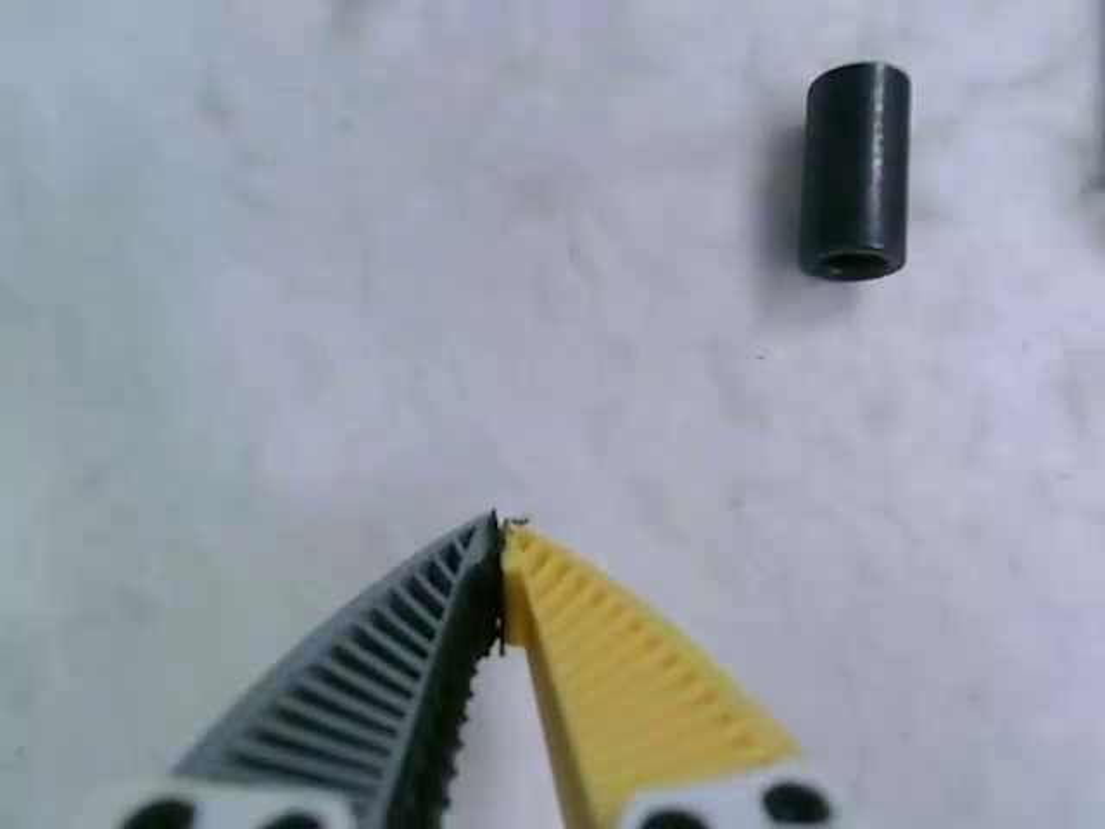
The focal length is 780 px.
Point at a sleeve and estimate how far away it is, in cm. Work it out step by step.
Pixel: (855, 170)
Opposite edges: (851, 281), (857, 63)
Size in pixels = sqrt((857 - 851)^2 + (281 - 63)^2) = 218 px
True size ≈ 3.7 cm
Depth = focal length * true size / size in pixels = 780 * 3.7 / 218 = 13.2 cm
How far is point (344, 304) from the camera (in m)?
0.149
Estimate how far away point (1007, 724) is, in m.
0.133
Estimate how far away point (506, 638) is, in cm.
11.8
